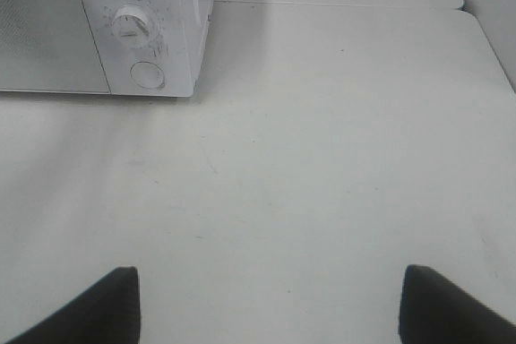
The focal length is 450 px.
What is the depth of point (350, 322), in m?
0.37
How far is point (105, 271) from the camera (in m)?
0.39
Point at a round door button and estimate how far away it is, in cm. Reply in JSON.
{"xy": [146, 73], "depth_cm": 49.0}
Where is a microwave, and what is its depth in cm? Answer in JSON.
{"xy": [154, 20], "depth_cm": 44.0}
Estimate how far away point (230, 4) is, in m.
0.69
